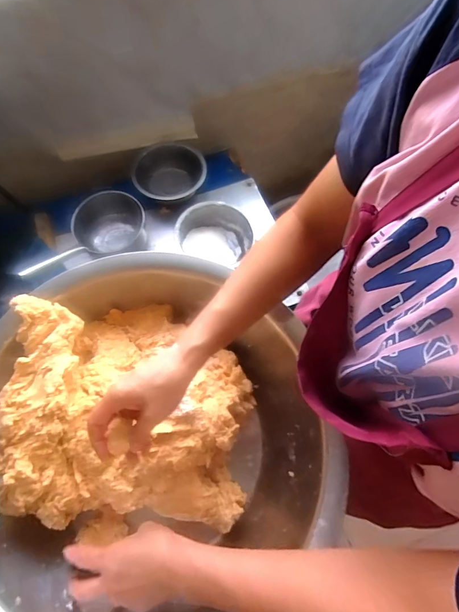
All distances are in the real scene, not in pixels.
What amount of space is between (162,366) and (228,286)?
0.110 m

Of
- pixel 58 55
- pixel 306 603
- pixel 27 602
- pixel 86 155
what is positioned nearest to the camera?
pixel 306 603

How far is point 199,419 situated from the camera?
48.4cm

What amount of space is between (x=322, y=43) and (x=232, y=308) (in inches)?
33.40

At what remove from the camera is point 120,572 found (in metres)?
0.387

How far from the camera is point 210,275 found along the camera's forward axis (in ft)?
1.714

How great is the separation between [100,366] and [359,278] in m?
0.367

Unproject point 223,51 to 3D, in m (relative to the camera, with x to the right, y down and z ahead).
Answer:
(-0.021, -0.570, 0.815)

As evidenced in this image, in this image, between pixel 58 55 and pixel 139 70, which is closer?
pixel 58 55

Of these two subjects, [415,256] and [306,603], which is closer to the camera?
[415,256]

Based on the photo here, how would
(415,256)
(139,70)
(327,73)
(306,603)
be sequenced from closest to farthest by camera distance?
1. (415,256)
2. (306,603)
3. (139,70)
4. (327,73)

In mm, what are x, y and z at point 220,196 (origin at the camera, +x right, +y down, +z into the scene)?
(-31, -281, 947)

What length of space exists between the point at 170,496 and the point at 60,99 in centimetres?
78.3

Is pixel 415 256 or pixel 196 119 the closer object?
pixel 415 256

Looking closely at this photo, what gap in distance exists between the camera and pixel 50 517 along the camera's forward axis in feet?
1.415

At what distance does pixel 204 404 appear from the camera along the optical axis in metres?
0.498

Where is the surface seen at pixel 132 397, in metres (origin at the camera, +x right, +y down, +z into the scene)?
(-0.099, 0.090, 0.369)

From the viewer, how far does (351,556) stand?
1.072 feet

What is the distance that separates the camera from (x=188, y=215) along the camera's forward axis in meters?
0.858

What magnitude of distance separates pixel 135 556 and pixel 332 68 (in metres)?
1.103

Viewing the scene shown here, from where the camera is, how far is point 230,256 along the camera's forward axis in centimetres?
90.3

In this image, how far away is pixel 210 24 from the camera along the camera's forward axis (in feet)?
2.448

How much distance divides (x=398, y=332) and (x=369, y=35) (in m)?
1.013
